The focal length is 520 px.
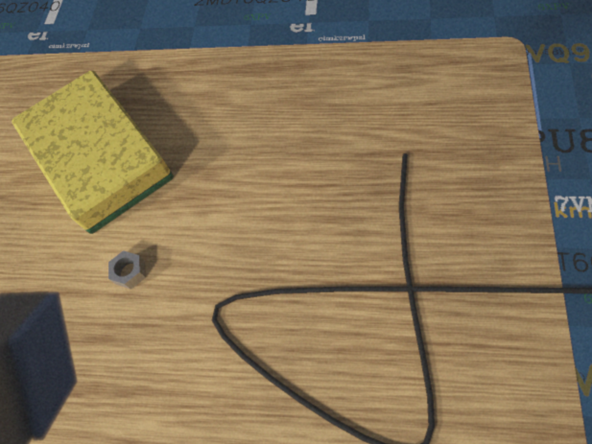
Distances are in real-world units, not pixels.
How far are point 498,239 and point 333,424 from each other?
0.14 metres

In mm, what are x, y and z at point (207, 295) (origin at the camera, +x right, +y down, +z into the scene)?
(-53, 44, 311)

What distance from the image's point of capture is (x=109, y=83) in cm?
39.5

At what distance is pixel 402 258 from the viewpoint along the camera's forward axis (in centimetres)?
30.3

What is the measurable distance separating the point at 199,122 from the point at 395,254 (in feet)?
0.55

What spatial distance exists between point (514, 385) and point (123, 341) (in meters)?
0.22

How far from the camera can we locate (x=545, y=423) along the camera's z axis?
0.26 meters

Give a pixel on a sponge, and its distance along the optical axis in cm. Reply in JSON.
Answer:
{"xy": [91, 151], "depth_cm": 33.7}

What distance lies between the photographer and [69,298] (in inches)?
12.66

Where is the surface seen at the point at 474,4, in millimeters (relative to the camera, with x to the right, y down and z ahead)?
(132, -162, 385)

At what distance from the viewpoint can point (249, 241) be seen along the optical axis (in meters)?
0.32

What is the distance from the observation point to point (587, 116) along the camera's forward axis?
13.06 inches

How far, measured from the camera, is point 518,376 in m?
0.27

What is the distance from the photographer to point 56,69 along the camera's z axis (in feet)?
1.34

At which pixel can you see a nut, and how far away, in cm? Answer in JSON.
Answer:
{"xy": [121, 264], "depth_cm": 32.2}

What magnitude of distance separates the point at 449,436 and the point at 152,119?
28.0 centimetres
